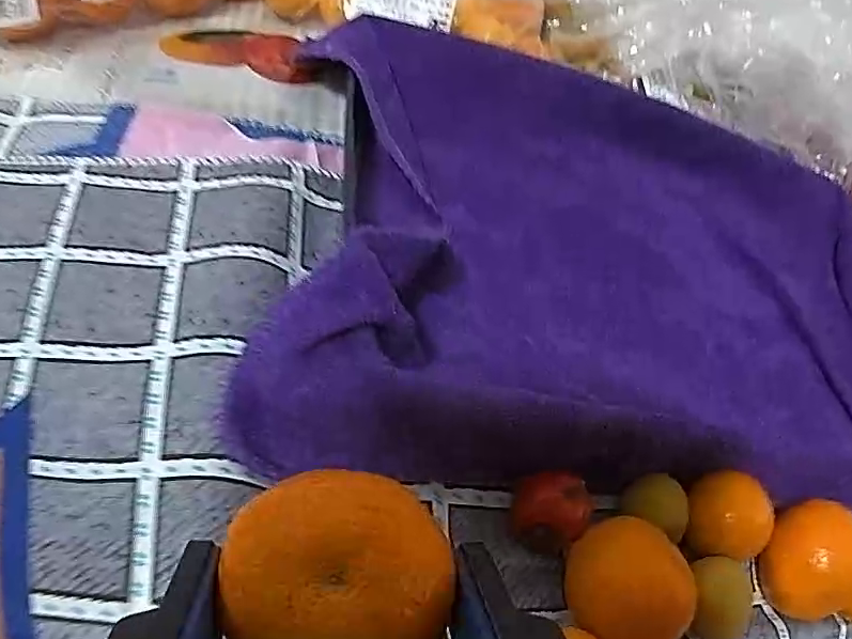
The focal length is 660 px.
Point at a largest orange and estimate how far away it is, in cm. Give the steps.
Location: (337, 569)
Opposite edges: (218, 586), (453, 586)
Apparent span = 453 - 218 = 235 px
Actual span ~ 3.7 cm
Distance from the camera = focal length * actual span / apparent span = 660 * 3.7 / 235 = 10.4 cm
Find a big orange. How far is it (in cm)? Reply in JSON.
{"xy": [812, 564], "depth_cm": 16.7}
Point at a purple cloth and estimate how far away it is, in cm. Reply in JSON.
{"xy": [569, 275], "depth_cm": 24.3}
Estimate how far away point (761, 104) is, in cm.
31.0
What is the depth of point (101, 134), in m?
0.236
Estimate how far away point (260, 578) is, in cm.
9.8
